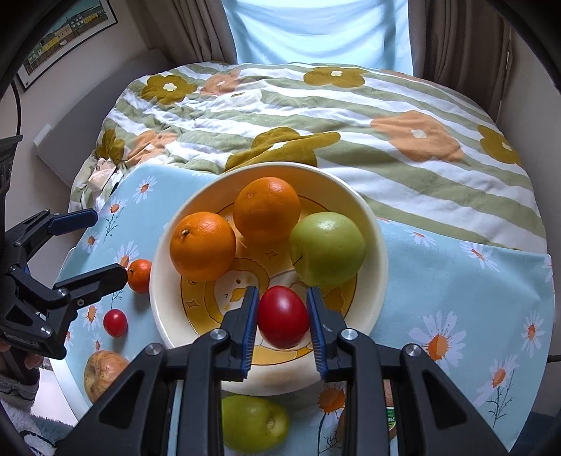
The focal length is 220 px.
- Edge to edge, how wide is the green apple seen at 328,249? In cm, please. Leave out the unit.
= 5.2
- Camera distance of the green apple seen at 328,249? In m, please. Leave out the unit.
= 0.133
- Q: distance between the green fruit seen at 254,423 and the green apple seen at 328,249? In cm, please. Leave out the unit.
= 12.2
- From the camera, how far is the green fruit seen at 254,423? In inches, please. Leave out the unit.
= 3.8
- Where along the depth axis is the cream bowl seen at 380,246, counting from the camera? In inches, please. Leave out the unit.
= 5.7
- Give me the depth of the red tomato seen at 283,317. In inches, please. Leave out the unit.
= 3.8
